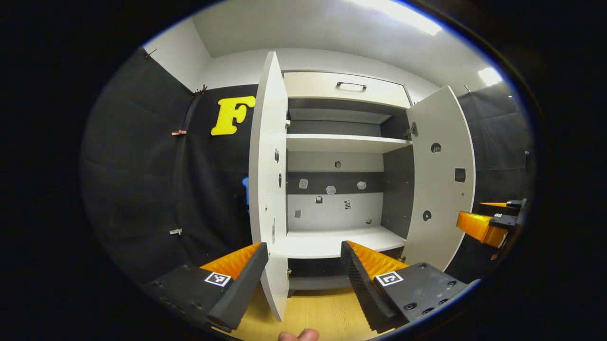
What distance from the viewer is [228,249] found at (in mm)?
757

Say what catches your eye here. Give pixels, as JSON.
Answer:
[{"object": "white double-door shoe cabinet", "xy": [332, 142]}]

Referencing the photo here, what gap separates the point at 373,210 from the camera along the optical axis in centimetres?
73.0

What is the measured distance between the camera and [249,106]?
82.3cm

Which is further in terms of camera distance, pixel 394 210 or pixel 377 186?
pixel 377 186

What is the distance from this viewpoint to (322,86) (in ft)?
1.388

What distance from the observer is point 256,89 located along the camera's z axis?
0.842m

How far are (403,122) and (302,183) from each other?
565mm

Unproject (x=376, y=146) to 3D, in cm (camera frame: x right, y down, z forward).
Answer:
(29.9, -12.2, 54.7)

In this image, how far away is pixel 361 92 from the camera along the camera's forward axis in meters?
0.423

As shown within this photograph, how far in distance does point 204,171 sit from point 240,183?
0.257 metres

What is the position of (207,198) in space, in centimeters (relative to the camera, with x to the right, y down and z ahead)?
(-55.9, 17.4, 76.9)

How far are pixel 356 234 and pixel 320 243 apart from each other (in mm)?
202

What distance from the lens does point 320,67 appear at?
885 mm

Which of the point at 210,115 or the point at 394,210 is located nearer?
the point at 394,210

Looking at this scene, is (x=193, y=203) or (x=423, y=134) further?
(x=193, y=203)

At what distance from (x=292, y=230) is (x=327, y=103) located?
2.132ft

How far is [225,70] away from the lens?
86.5 centimetres
